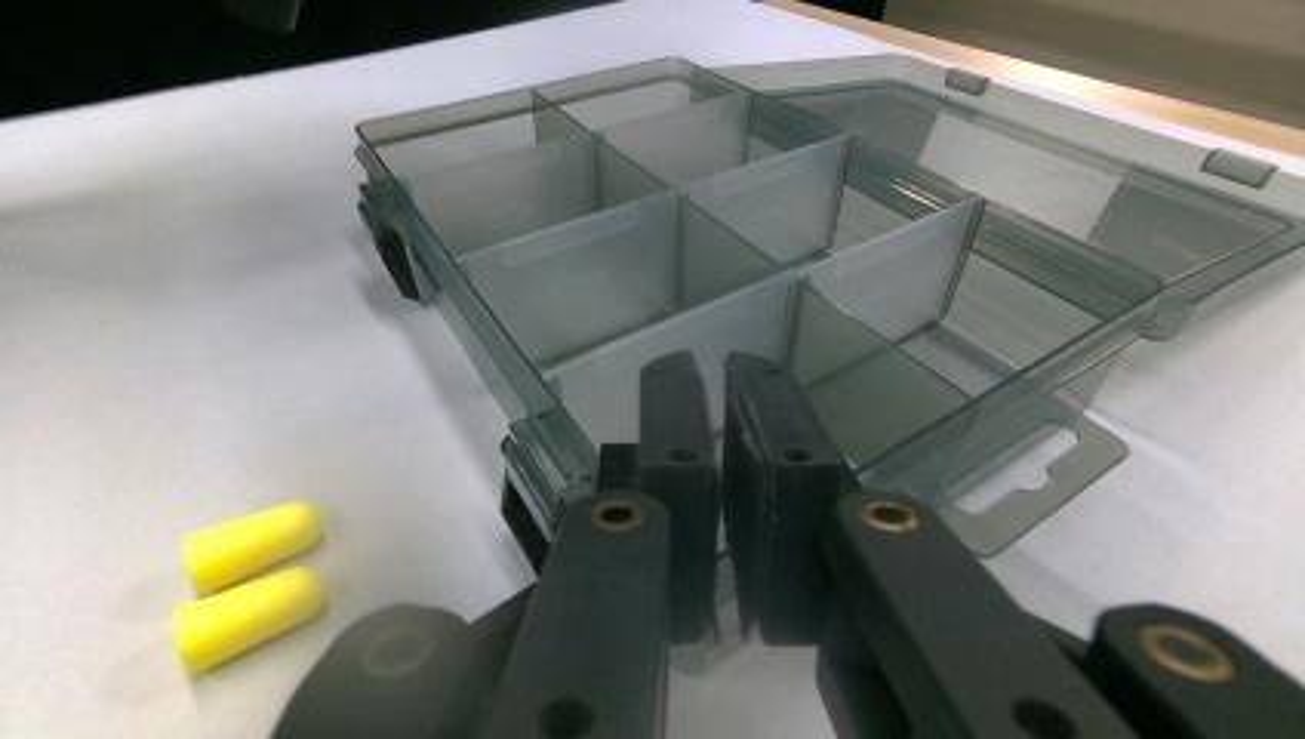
Can you estimate how wide the yellow cap at column 232, row 620 actually is?

approx. 0.4 inches

Distance of the smoky translucent plastic compartment box from the lens?

approx. 8.4 inches

